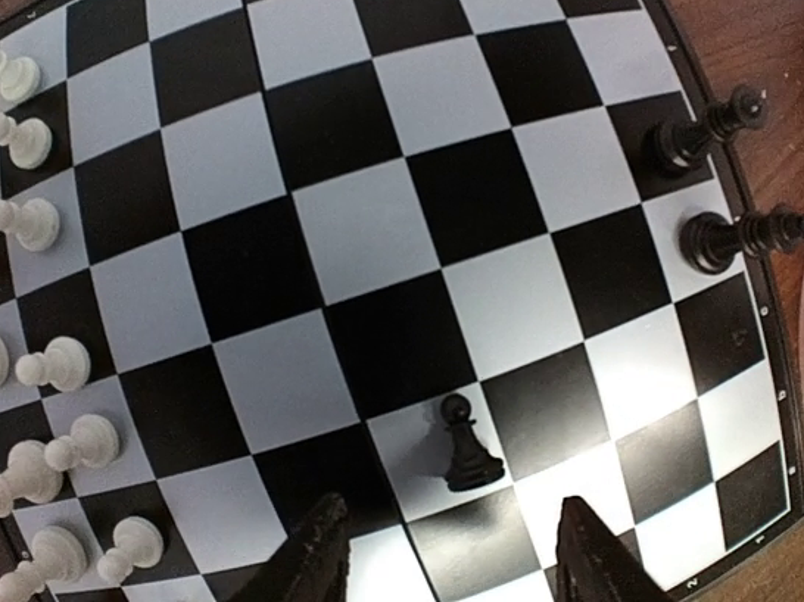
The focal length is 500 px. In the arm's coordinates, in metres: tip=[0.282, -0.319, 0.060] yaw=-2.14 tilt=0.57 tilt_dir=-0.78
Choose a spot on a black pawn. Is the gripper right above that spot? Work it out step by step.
Black pawn: pixel (476, 468)
Spot straight below the gripper: (441, 486)
Offset right in the image ≈ 0.007 m
Offset up in the image ≈ 0.006 m
Image right, in the arm's axes = (cos(yaw), sin(yaw)) = (cos(-2.14), sin(-2.14)) = (-0.539, -0.842)
Image up, in the arm's axes = (-sin(yaw), cos(yaw)) = (0.842, -0.539)
Move = offset right × image right + offset up × image up = 0.007 × (-0.539, -0.842) + 0.006 × (0.842, -0.539) = (0.001, -0.009) m
New position = tip + move = (0.282, -0.319) + (0.001, -0.009) = (0.283, -0.328) m
Distance to move = √(0.001² + (-0.009)²) = 0.009 m
Lined up (within 0.02 m)? 0.009 < 0.02, so yes
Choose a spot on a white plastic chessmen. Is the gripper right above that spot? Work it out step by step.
White plastic chessmen: pixel (61, 367)
Spot straight below the gripper: (441, 486)
Offset right in the image ≈ -0.105 m
Offset up in the image ≈ 0.025 m
Image right, in the arm's axes = (cos(yaw), sin(yaw)) = (cos(-2.14), sin(-2.14)) = (-0.539, -0.842)
Image up, in the arm's axes = (-sin(yaw), cos(yaw)) = (0.842, -0.539)
Move = offset right × image right + offset up × image up = -0.105 × (-0.539, -0.842) + 0.025 × (0.842, -0.539) = (0.078, 0.075) m
New position = tip + move = (0.282, -0.319) + (0.078, 0.075) = (0.360, -0.244) m
Distance to move = √(0.078² + 0.075²) = 0.108 m
Lined up (within 0.02 m)? 0.108 ≥ 0.02, so no
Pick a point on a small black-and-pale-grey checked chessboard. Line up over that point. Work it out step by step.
Small black-and-pale-grey checked chessboard: pixel (355, 190)
Spot straight below the gripper: (441, 486)
Offset right in the image ≈ -0.024 m
Offset up in the image ≈ 0.076 m
Image right, in the arm's axes = (cos(yaw), sin(yaw)) = (cos(-2.14), sin(-2.14)) = (-0.539, -0.842)
Image up, in the arm's axes = (-sin(yaw), cos(yaw)) = (0.842, -0.539)
Move = offset right × image right + offset up × image up = -0.024 × (-0.539, -0.842) + 0.076 × (0.842, -0.539) = (0.077, -0.021) m
New position = tip + move = (0.282, -0.319) + (0.077, -0.021) = (0.359, -0.340) m
Distance to move = √(0.077² + (-0.021)²) = 0.080 m
Lined up before the move (within 0.02 m)? 0.080 ≥ 0.02, so no
